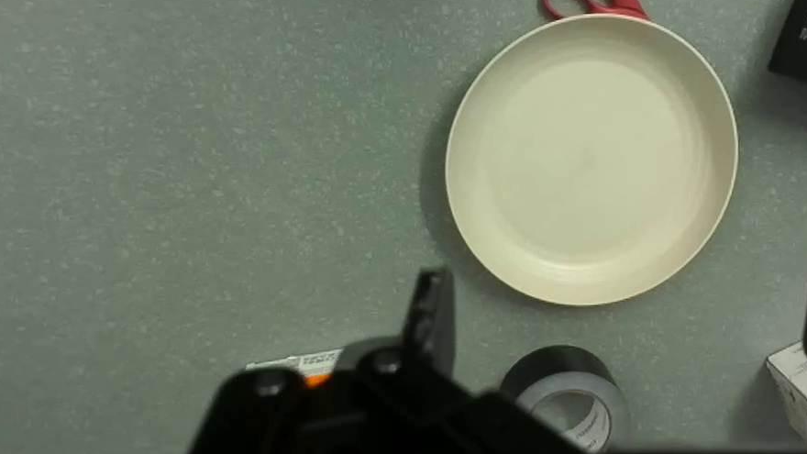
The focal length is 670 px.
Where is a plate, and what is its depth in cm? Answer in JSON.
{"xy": [592, 161], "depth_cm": 59.8}
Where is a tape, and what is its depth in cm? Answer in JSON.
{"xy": [556, 362], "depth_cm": 61.4}
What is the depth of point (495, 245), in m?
0.596
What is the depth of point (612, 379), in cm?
61.5
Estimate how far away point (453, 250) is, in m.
0.614
